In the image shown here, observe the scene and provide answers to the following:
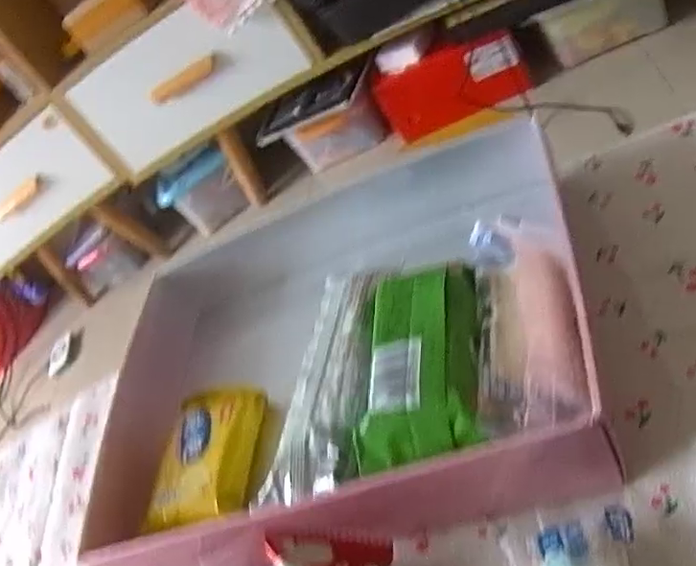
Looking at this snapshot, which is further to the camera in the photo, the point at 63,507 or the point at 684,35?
the point at 684,35

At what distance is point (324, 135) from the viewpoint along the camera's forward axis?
1179 millimetres

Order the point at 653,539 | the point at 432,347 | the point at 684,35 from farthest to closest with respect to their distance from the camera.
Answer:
the point at 684,35
the point at 432,347
the point at 653,539

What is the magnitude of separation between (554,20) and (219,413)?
899 mm

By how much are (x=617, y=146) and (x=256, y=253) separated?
0.217 meters

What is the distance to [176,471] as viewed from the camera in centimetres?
34.1

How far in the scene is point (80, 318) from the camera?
142.6cm

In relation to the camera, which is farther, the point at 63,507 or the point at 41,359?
the point at 41,359

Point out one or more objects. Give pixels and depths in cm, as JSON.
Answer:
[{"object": "pink box", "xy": [345, 510], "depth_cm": 25.8}]

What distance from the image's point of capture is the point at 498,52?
104.1 cm

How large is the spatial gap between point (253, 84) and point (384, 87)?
201 millimetres

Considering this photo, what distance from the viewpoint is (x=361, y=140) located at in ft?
3.896

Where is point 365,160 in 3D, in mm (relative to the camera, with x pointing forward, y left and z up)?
(1184, -24, 203)

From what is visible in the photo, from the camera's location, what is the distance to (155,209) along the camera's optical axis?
1356 mm

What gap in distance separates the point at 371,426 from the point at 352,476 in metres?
0.028

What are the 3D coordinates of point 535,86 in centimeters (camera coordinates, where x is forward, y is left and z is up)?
(107.7, -27.7, 31.8)

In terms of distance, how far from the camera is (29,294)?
1.423 meters

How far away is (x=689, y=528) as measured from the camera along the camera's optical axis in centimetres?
21.5
